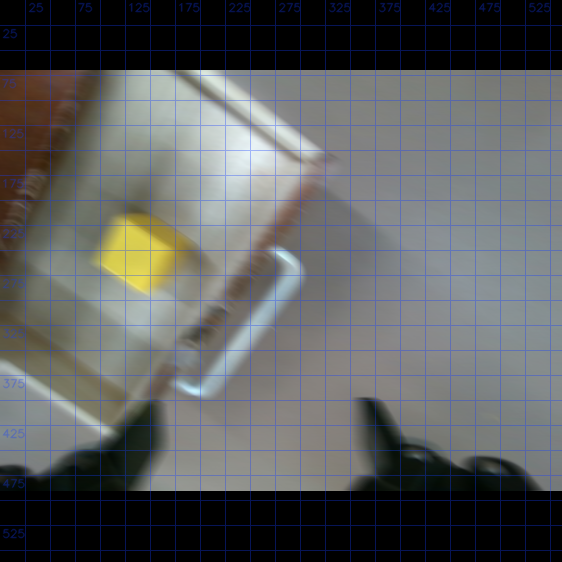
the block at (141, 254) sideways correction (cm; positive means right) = -10.4
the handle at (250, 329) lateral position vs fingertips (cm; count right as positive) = -1.8
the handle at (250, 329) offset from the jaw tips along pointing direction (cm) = 15.6
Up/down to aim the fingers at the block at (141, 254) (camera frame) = up
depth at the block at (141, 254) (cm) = 27.7
